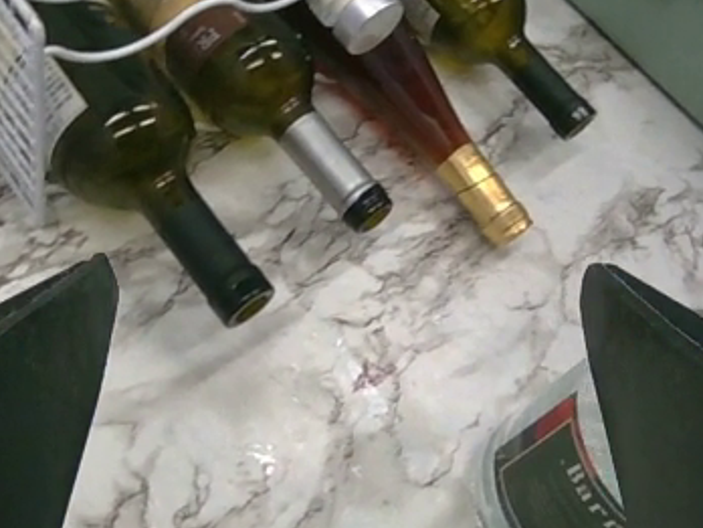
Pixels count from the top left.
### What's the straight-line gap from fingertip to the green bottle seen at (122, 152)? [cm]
My estimate: 25.7 centimetres.

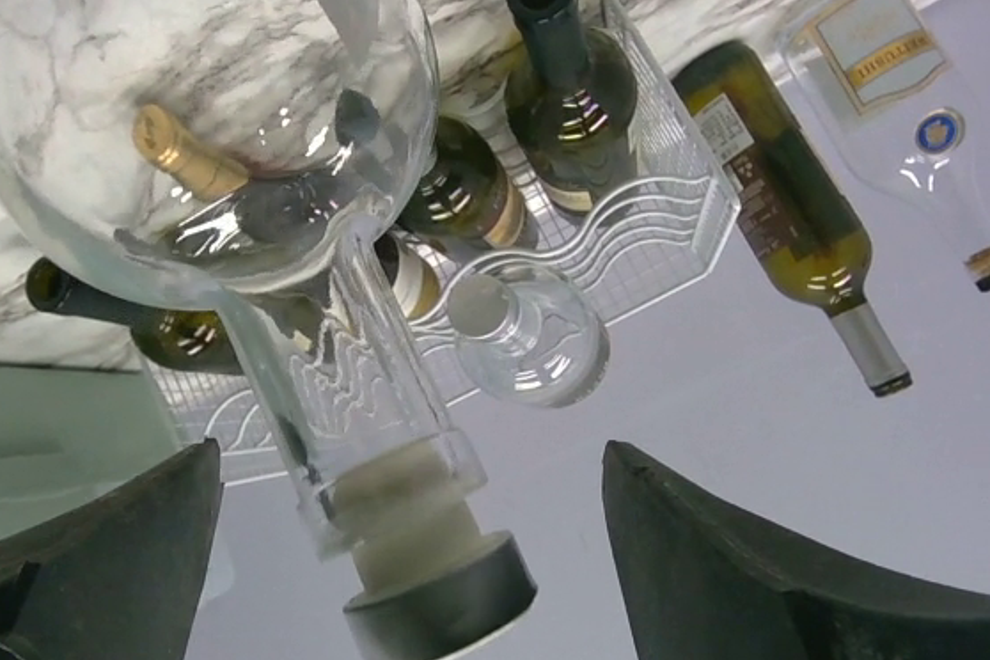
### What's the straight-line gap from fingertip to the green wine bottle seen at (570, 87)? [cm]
My estimate: 27.1 centimetres.

